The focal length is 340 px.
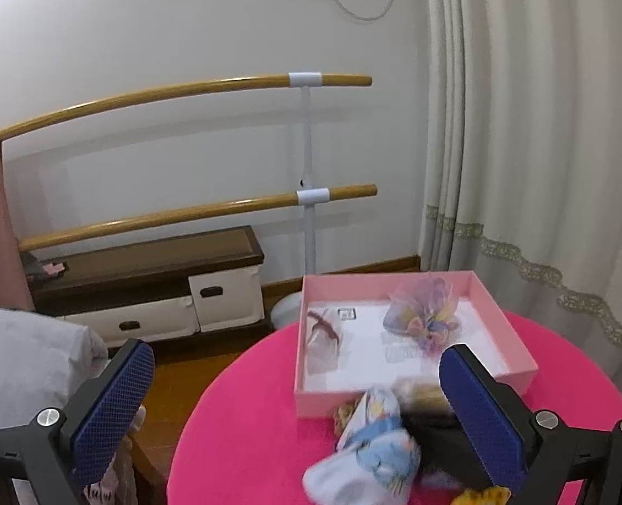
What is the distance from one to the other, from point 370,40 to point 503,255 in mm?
1153

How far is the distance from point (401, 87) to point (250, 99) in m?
0.75

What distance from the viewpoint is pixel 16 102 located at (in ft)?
3.23

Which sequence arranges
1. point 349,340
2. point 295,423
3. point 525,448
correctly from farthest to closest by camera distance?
point 349,340, point 295,423, point 525,448

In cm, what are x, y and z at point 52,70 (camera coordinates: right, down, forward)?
(-105.2, -75.1, 99.5)

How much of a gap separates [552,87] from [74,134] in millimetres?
1880

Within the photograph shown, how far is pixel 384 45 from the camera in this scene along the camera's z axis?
141.8 cm

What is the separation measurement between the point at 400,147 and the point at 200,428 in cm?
169.7

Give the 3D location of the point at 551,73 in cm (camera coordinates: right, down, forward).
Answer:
(84.4, -60.8, 87.8)

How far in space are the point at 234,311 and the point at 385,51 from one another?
4.590 ft

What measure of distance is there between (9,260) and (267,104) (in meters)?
1.29

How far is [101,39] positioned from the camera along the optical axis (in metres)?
1.02

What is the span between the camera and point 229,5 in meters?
1.13

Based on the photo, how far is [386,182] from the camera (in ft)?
5.89

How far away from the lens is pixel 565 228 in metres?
1.06

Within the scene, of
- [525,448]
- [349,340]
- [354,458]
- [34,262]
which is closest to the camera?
[525,448]

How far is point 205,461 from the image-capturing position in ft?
0.85

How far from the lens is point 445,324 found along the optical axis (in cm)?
39.6

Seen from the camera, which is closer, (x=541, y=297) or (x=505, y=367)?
(x=505, y=367)

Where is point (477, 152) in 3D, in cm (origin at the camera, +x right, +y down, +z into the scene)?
(74.2, -43.8, 137.8)

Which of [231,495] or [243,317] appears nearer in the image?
[231,495]

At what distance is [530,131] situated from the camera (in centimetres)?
110.8

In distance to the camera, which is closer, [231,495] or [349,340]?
[231,495]
